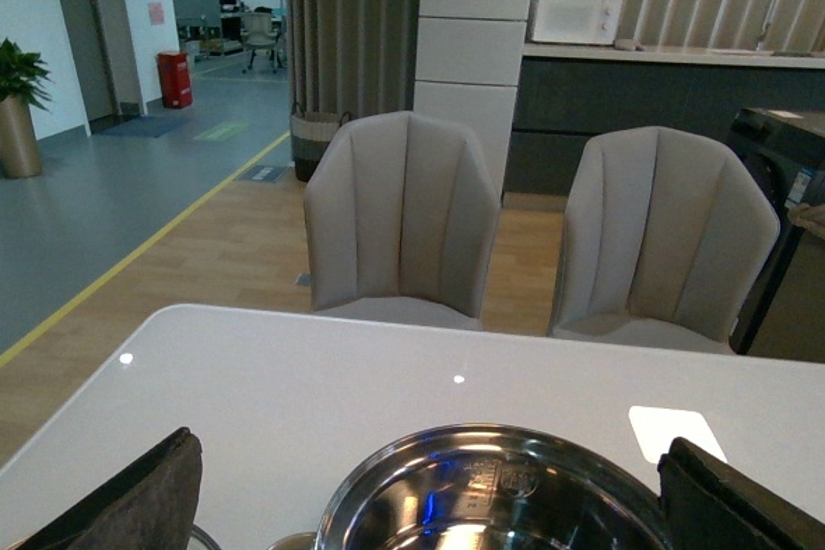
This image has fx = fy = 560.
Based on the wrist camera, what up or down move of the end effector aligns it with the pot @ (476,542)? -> Down: 28.2 centimetres
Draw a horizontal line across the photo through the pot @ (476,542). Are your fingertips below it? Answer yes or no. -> No
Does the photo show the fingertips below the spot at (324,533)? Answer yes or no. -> No
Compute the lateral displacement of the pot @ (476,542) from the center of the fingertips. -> Right: 6.8 centimetres
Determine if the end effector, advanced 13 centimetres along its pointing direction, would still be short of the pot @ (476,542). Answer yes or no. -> Yes
